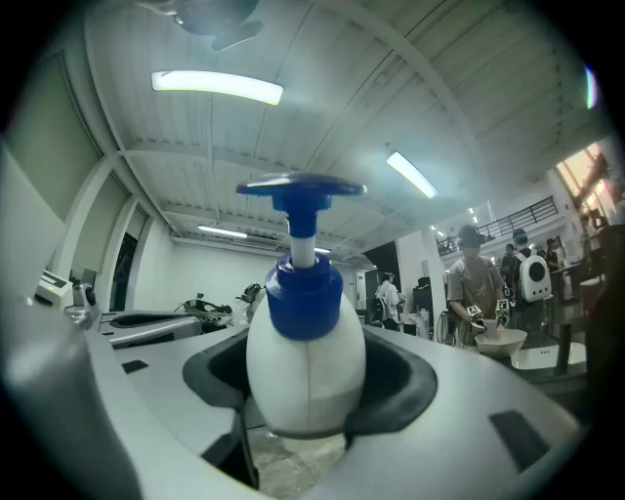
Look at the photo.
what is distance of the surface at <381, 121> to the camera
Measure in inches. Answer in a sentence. The surface at <381, 121> appears at a camera distance of 46.3in.
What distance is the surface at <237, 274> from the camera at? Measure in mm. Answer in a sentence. From the viewpoint of this photo, the surface at <237, 274> is 3922mm away.
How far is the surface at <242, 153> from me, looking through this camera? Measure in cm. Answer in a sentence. The surface at <242, 153> sits 156.0cm from the camera.
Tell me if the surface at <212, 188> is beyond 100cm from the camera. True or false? True.
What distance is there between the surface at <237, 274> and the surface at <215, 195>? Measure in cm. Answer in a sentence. The direct distance between the surface at <237, 274> and the surface at <215, 195> works out to 251.5cm.
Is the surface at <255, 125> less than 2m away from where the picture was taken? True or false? True.
